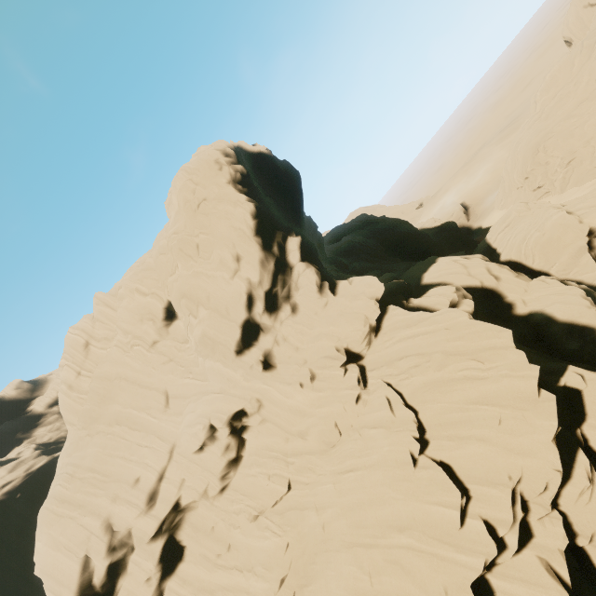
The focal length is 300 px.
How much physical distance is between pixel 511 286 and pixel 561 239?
10.5 meters

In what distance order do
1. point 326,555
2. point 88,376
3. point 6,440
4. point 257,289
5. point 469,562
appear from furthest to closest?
point 6,440
point 88,376
point 257,289
point 326,555
point 469,562

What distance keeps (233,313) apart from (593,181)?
6037 cm

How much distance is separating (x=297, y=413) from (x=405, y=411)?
297 inches

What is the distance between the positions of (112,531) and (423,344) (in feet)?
86.2

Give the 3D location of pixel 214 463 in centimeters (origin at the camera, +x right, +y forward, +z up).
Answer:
(-624, 2230, -1237)

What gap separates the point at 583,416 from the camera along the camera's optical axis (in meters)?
14.4

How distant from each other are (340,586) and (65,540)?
20.9 m

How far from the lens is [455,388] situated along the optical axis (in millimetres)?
15883

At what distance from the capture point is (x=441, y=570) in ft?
41.4

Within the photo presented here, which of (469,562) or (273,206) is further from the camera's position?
(273,206)

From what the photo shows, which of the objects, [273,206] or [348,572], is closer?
[348,572]

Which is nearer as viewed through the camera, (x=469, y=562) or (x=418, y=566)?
(x=469, y=562)

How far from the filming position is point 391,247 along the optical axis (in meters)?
48.5

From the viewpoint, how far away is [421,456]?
15031 millimetres

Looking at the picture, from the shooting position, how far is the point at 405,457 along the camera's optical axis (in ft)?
49.3

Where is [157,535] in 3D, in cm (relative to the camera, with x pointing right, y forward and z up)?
(-1052, 2236, -1785)

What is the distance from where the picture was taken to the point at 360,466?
16656 mm

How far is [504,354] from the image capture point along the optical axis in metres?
15.3

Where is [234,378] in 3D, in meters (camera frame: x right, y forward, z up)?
(-4.74, 22.16, -5.99)

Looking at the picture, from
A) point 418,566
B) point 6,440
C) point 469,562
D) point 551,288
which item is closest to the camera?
point 469,562

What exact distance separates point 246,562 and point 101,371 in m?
21.9

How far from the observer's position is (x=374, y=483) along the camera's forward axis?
15594mm
